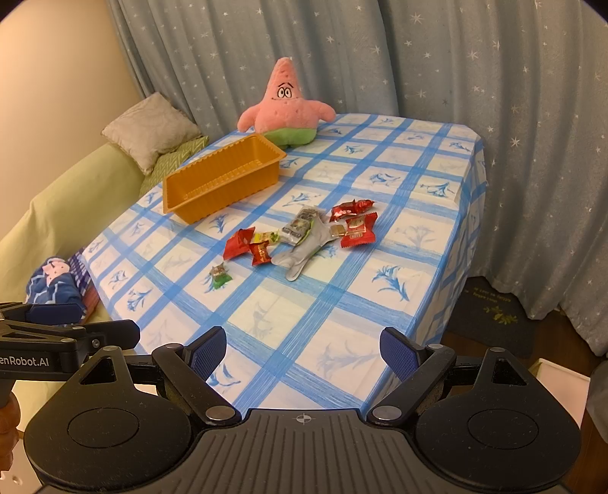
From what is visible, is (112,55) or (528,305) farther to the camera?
(112,55)

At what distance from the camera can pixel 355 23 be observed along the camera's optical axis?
23.25 inches

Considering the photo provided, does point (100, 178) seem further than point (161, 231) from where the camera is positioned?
Yes

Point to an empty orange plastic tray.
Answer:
[222,177]

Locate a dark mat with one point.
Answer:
[490, 312]

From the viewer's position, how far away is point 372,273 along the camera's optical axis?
371 millimetres

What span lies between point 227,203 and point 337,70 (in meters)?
0.690

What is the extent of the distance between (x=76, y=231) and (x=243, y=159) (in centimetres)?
115.3

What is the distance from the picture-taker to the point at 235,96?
1.124 meters

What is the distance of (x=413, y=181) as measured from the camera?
1.629ft

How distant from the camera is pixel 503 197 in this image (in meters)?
0.788

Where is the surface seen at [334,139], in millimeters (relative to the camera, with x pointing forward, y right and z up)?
(711, 83, 332)

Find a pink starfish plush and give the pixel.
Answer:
(287, 106)

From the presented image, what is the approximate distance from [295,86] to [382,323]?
634 mm

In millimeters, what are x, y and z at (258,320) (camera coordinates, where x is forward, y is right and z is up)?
(360, -58, -74)

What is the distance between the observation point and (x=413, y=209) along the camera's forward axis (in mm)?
446

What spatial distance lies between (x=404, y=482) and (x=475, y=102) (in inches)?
35.26

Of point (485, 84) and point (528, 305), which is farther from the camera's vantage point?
point (528, 305)

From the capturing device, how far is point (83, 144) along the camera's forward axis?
3.987 ft

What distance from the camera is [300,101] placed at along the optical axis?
64.2 cm
